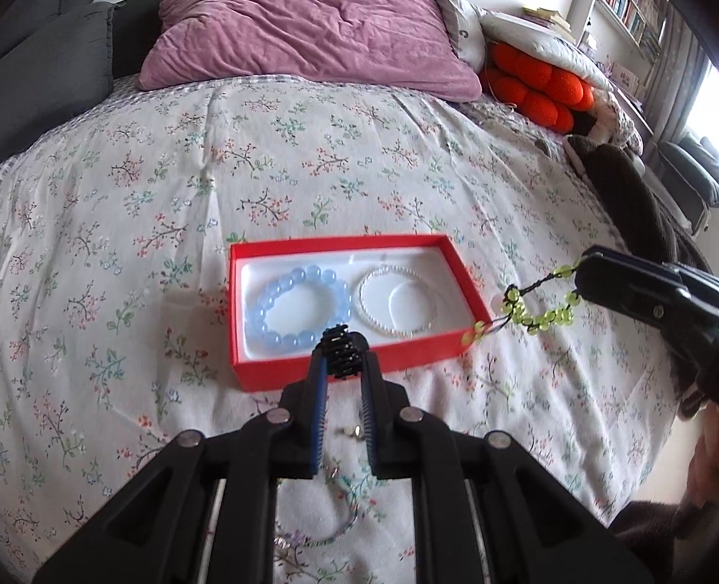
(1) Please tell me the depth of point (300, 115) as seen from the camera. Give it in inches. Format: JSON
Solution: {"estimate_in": 13.6}
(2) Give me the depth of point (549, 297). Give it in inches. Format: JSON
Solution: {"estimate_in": 11.9}
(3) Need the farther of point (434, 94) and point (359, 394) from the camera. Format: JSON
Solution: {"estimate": "point (434, 94)"}
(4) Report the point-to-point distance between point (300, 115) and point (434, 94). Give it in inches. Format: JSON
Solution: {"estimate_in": 17.0}
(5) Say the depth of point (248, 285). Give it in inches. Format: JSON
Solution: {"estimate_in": 7.6}
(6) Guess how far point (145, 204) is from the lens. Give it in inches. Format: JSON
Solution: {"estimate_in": 9.8}
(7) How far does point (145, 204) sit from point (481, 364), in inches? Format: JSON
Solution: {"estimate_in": 15.0}
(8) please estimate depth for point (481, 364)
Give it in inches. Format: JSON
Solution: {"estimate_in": 9.4}
